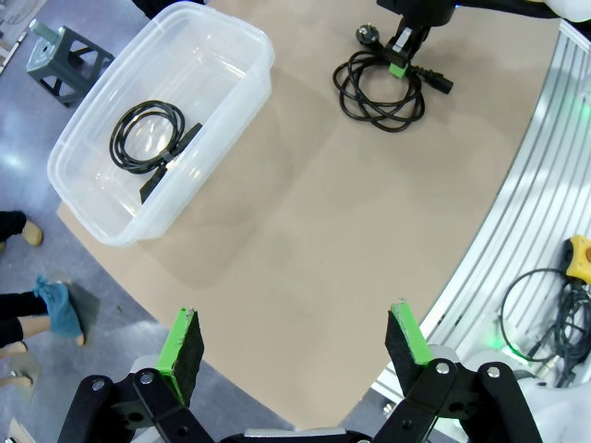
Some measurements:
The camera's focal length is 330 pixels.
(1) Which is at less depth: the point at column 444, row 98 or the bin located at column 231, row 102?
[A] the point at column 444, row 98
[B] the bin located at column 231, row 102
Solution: B
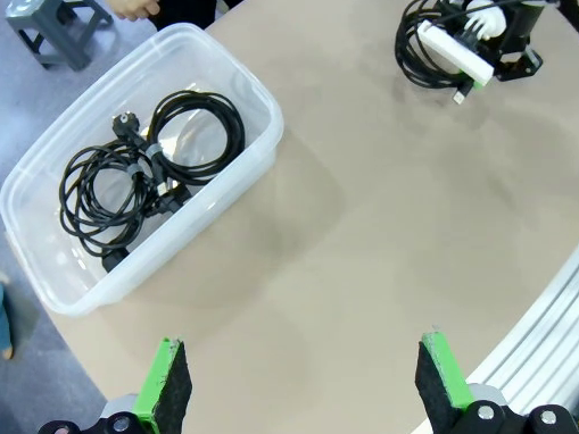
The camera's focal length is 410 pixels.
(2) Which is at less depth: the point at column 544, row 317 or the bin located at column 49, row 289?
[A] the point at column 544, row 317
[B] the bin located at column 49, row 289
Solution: B
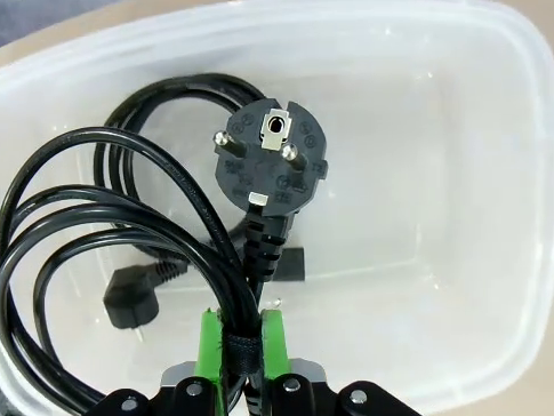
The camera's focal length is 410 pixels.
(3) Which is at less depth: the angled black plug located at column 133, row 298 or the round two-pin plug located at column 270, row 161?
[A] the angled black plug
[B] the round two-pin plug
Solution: B
